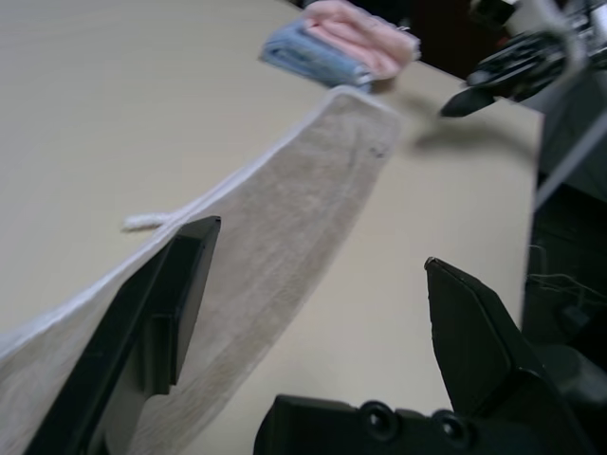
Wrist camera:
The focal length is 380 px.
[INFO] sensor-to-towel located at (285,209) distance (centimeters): 29.9
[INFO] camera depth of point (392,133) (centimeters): 41.4
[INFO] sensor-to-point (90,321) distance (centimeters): 20.9
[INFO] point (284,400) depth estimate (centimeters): 6.3
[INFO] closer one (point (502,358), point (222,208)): point (502,358)
